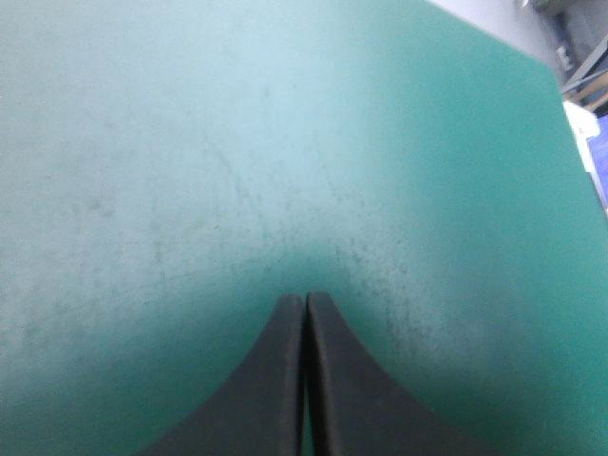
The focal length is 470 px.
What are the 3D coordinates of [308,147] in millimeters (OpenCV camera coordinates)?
(6, -48, 391)

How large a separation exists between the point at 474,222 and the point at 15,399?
0.45 meters

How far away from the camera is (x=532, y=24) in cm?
303.4

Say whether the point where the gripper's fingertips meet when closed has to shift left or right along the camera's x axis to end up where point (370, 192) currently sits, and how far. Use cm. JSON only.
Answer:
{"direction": "right", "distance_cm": 6.2}

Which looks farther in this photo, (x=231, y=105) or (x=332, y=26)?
(x=332, y=26)

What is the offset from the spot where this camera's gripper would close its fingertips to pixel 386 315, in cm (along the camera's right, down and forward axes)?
(6.9, 6.0, 26.6)

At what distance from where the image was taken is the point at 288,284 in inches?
12.94

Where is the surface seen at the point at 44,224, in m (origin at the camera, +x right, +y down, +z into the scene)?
(-0.129, 0.010, 0.239)

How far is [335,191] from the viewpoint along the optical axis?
396 millimetres

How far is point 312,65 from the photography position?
42.9cm

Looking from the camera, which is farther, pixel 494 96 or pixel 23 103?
pixel 494 96

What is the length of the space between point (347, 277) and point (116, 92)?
212 millimetres

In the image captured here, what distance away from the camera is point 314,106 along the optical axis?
1.357 feet

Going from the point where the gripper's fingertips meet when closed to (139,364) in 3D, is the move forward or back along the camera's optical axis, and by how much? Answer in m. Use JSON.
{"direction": "forward", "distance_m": 0.127}

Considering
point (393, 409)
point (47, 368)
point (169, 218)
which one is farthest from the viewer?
point (169, 218)

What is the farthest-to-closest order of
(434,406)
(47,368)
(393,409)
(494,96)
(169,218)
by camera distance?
(494,96) → (434,406) → (169,218) → (47,368) → (393,409)

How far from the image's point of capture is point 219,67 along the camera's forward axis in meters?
0.35

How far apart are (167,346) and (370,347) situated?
0.17m

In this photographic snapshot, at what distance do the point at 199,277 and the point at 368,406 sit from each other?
0.23m

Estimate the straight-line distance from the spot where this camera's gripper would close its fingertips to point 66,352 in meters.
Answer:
0.16

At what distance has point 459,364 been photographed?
1.383 ft

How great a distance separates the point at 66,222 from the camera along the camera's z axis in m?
0.25

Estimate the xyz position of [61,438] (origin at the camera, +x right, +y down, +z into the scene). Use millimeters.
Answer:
(-108, 106, 215)

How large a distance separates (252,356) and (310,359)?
2.0 centimetres

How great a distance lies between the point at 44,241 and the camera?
237 mm

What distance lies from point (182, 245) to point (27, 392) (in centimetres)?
10.7
